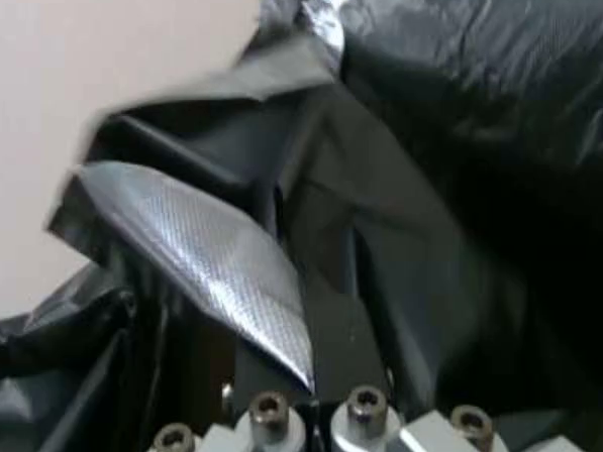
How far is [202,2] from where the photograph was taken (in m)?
0.421

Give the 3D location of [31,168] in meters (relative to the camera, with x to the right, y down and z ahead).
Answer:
(-0.339, -0.054, 0.582)

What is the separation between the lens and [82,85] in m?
0.512

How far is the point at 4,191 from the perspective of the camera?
0.621 meters

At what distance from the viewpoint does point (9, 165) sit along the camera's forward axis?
60.4cm

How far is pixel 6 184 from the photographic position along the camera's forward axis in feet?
2.021

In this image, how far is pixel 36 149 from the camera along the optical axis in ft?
1.870

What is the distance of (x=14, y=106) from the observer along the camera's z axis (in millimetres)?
578

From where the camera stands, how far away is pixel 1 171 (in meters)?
0.616

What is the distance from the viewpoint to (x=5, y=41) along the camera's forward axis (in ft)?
1.861
